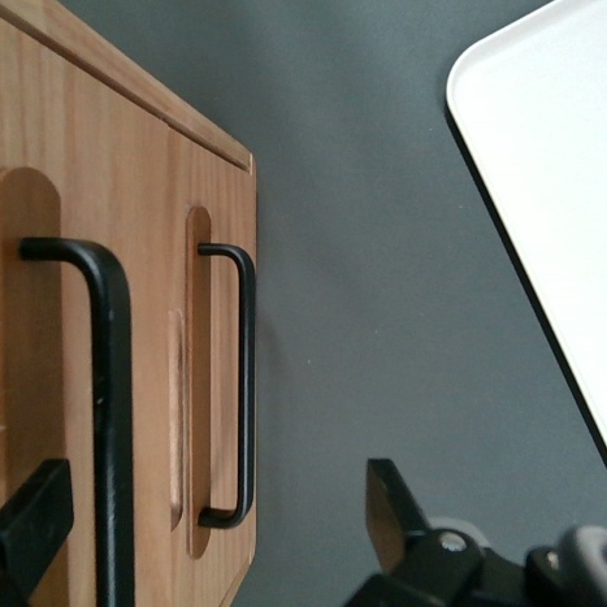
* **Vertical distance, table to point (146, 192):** 19 centimeters.
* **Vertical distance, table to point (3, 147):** 29 centimeters.
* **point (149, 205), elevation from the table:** 19 centimeters.
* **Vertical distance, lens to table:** 41 centimeters.
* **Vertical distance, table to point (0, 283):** 29 centimeters.
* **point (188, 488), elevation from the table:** 15 centimeters.
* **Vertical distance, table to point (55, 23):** 26 centimeters.
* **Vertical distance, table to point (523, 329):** 0 centimeters.
